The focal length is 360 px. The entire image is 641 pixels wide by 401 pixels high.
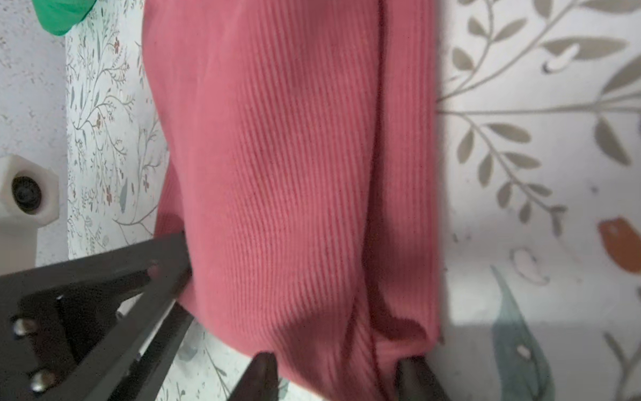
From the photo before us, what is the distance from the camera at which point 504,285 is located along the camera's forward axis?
7.9 cm

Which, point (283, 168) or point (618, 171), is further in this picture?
point (283, 168)

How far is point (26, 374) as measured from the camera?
0.137m

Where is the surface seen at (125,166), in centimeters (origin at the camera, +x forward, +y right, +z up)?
(30.1, -15.7, 2.7)

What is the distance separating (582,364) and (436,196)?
0.042m

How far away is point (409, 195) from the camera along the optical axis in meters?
0.090

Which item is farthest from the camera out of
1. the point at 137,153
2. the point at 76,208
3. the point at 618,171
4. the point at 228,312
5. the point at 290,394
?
the point at 76,208

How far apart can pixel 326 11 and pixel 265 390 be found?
0.084 meters

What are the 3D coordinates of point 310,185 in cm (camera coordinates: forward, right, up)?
(9.5, -0.2, 0.4)

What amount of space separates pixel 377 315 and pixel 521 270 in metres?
0.039

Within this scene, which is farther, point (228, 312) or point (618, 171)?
point (228, 312)

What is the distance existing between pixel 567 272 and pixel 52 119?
678 millimetres

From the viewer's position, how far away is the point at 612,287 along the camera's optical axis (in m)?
0.065

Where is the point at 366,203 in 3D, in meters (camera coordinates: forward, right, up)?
(0.093, 0.012, 0.000)

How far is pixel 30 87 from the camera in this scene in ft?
1.759

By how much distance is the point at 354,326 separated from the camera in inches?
3.87

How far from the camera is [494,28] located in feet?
0.247

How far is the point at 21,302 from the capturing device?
14.6 cm

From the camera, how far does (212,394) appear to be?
0.198 meters

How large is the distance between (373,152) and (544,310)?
51mm

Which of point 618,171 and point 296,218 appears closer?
point 618,171

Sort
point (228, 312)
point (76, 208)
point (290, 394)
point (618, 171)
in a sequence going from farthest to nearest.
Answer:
point (76, 208) > point (290, 394) > point (228, 312) > point (618, 171)

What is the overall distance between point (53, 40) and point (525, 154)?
0.682 meters
